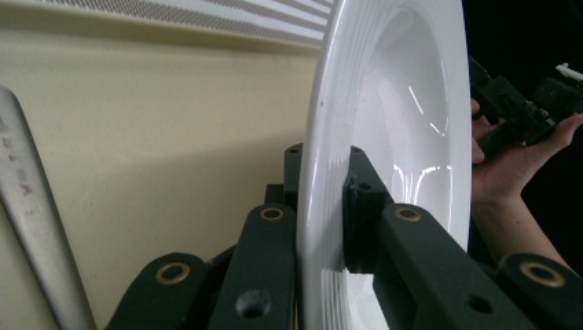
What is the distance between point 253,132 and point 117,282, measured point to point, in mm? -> approximately 105 millimeters
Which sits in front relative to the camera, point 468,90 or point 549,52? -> point 468,90
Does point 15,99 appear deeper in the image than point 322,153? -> yes
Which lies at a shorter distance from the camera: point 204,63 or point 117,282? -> point 117,282
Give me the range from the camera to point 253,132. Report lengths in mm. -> approximately 179 millimeters
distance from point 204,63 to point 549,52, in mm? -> approximately 1041 millimeters
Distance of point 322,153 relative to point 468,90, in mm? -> approximately 173 millimeters
